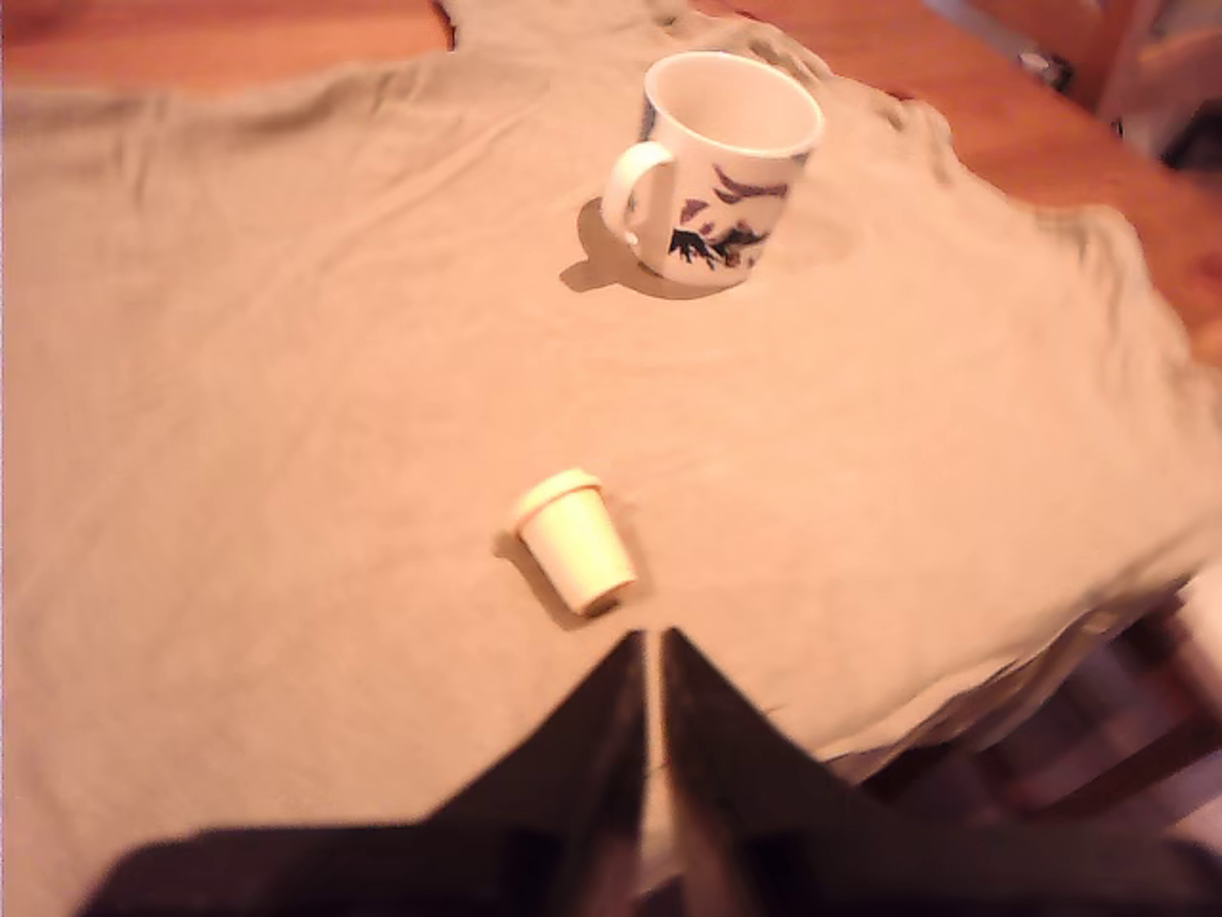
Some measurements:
Between the cup located at <715, 163> and the capsule located at <575, 541>, the one that would be longer end to end is the cup.
The estimated width of the cup located at <715, 163> is 7.1 cm.
The real width of the capsule located at <575, 541> is roughly 3.0 cm.
Comparing the cup located at <715, 163> and the capsule located at <575, 541>, the more distant object is the cup.
The cup located at <715, 163> and the capsule located at <575, 541> are 18.4 cm apart.
